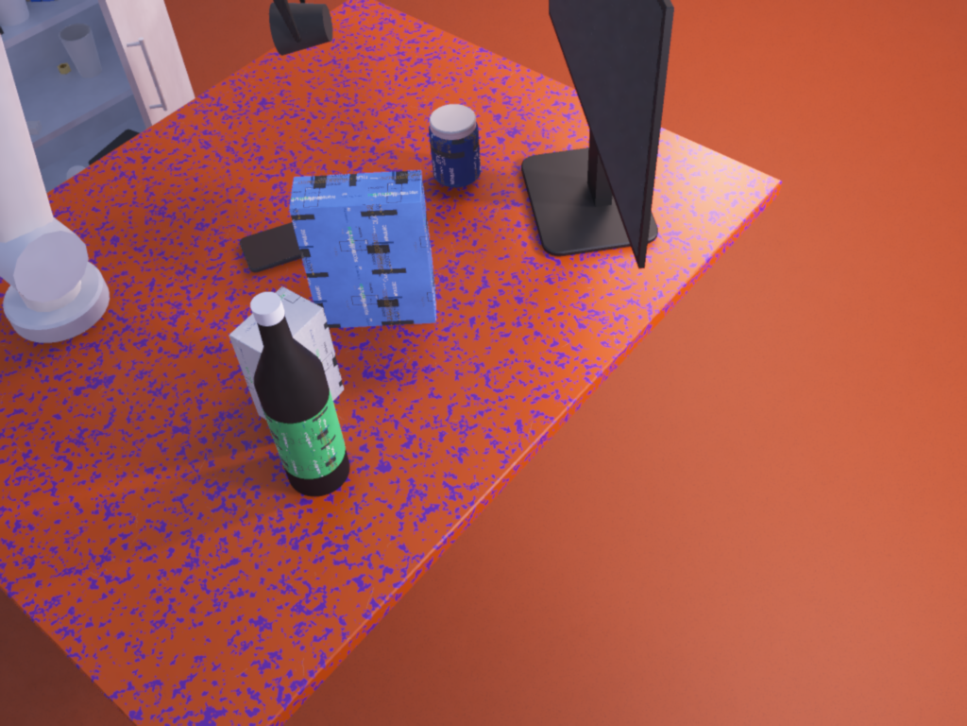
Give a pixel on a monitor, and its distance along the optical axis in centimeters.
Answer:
[620,125], 119.1 centimeters

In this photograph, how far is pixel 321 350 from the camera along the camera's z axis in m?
1.207

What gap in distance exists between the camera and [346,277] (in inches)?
50.58

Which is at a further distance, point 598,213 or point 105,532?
point 598,213

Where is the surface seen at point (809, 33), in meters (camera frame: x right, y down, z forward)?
(0.921, -0.929, 2.823)

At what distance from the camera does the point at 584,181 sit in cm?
151.0

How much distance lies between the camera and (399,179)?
3.990ft

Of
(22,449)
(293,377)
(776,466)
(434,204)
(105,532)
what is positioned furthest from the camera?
(776,466)

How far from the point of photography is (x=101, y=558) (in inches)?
45.49

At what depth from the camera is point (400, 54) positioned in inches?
69.20

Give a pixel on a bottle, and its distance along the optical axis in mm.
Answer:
(297, 405), 1055 mm

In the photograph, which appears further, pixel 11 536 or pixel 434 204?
pixel 434 204

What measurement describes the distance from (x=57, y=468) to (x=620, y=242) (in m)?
0.806

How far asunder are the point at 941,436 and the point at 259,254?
135.7cm

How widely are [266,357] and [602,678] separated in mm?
948

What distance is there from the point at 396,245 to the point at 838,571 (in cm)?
105.7

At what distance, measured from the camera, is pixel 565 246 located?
142.6 centimetres

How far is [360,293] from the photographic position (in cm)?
130.9

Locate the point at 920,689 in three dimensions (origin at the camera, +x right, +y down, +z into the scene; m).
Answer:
(0.720, 0.538, 1.649)
